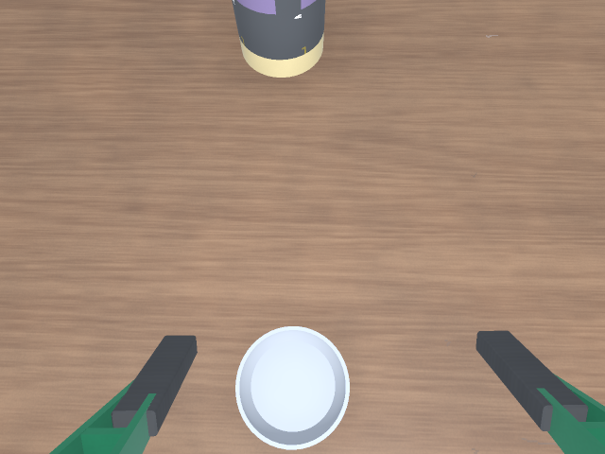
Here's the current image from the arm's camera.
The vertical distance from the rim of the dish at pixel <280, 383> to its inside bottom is 0.7 cm.
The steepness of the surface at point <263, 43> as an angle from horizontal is 90 degrees.
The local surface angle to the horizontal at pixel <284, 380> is 0 degrees.
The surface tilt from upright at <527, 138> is 90 degrees.
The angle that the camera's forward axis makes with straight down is 22 degrees.
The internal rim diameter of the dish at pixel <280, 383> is 4.8 cm.
